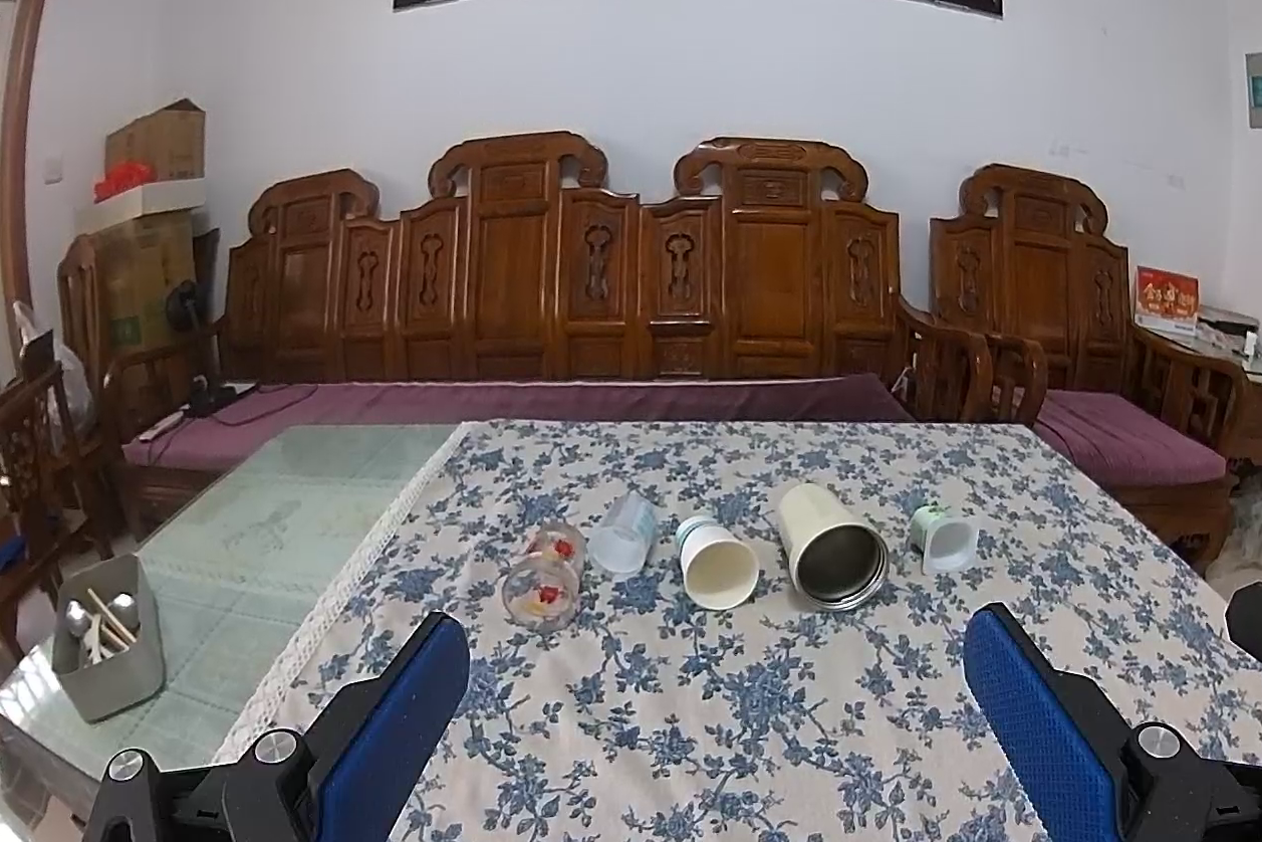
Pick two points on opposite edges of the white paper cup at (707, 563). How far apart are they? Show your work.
Physical size ≈ 7.0 cm
Endpoints: (680, 569), (754, 553)
Apparent size = sqrt((754 - 680)^2 + (569 - 553)^2) = 76 px
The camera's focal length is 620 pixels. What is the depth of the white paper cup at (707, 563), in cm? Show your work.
Distance = focal length * physical size / apparent size = 620 * 7.0 / 76 = 57.1 cm
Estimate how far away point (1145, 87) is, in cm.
143.5
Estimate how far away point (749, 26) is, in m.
1.436
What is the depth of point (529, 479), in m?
0.800
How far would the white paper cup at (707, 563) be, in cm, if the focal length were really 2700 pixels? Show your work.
Distance = focal length * physical size / apparent size = 2700 * 7.0 / 76 = 248.7 cm
